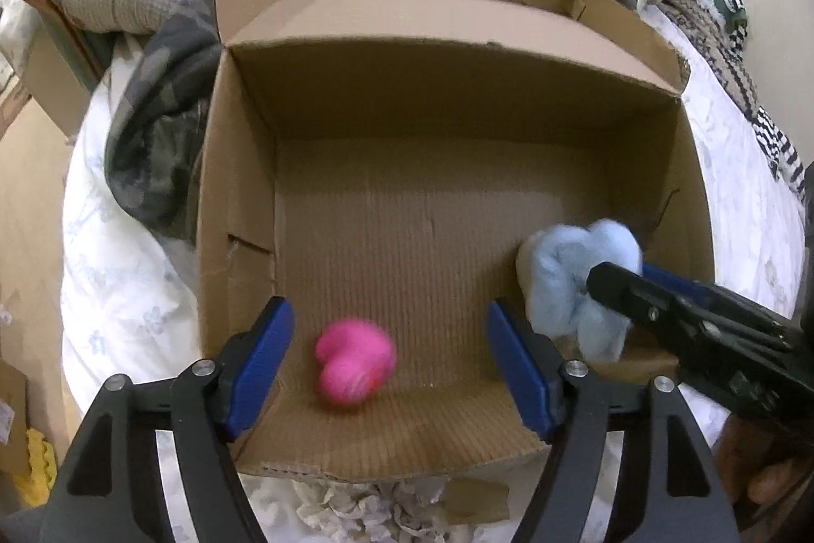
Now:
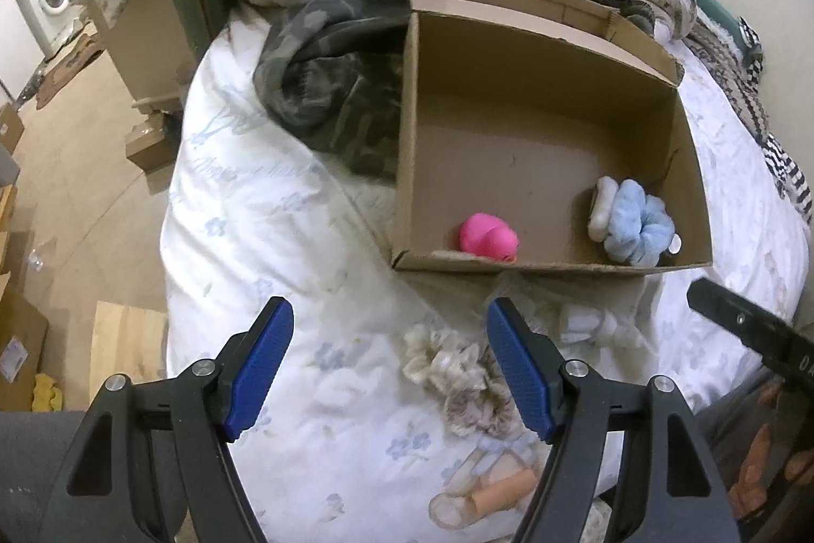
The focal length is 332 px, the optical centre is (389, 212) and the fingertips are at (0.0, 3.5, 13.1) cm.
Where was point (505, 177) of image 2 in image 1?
[415, 255]
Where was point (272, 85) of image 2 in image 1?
[108, 169]
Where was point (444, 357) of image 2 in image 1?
[334, 529]
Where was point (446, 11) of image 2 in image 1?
[281, 33]
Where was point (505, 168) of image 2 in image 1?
[416, 238]
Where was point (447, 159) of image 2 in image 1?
[327, 241]
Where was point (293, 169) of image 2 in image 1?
[152, 273]
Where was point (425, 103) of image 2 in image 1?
[297, 158]
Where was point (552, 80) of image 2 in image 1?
[484, 103]
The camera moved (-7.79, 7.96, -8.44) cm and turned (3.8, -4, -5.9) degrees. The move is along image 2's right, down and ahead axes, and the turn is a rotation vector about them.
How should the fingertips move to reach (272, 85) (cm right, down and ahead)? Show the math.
Same point in image 1: (108, 169)
Lens distortion: too large to triangulate
Depth by eye ~ 27.3 cm
Right of the camera ~ -10.7 cm
Down from the camera ~ -11.6 cm
Offset = (right, down, depth) - fingertips = (-10.7, -11.6, 27.3) - (0.0, 3.5, 13.1) = (-10.7, -15.1, 14.2) cm
Between the fingers? no
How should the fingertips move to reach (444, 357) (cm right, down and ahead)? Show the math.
Same point in image 1: (334, 529)
Lens distortion: too large to triangulate
Depth by eye ~ 19.3 cm
Right of the camera ~ 3.4 cm
Down from the camera ~ 9.1 cm
Offset = (right, down, depth) - fingertips = (3.4, 9.1, 19.3) - (0.0, 3.5, 13.1) = (3.4, 5.6, 6.2) cm
Between the fingers? no
